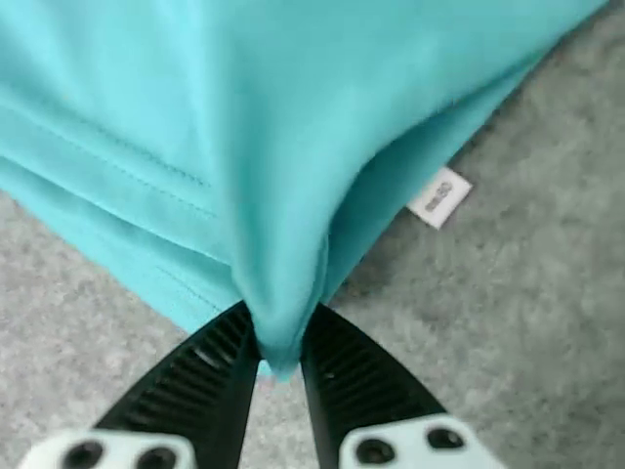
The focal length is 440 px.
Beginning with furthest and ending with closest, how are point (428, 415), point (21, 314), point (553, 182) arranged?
1. point (21, 314)
2. point (553, 182)
3. point (428, 415)

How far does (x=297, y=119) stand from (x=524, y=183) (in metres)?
0.065

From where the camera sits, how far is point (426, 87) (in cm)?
11.5

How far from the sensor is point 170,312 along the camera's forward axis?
147 millimetres

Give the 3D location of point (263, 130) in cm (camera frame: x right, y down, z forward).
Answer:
(-1.4, -3.0, 12.6)

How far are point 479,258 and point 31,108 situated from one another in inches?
5.77

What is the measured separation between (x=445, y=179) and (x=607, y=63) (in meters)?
0.048

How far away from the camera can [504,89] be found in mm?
115

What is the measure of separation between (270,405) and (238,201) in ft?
0.236

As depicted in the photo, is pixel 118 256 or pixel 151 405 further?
pixel 118 256

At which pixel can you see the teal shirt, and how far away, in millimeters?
[293, 147], 125 millimeters

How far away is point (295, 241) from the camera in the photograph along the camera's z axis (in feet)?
0.410

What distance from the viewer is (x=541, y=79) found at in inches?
4.54

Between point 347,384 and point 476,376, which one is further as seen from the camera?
point 476,376

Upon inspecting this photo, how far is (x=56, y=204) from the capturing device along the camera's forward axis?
146 millimetres

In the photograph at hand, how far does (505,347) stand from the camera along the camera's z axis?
131 millimetres

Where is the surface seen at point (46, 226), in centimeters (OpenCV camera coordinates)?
(-9.3, -0.4, 15.5)

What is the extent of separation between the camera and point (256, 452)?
157mm

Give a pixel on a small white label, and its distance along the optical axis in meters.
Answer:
[440,194], 0.126 meters
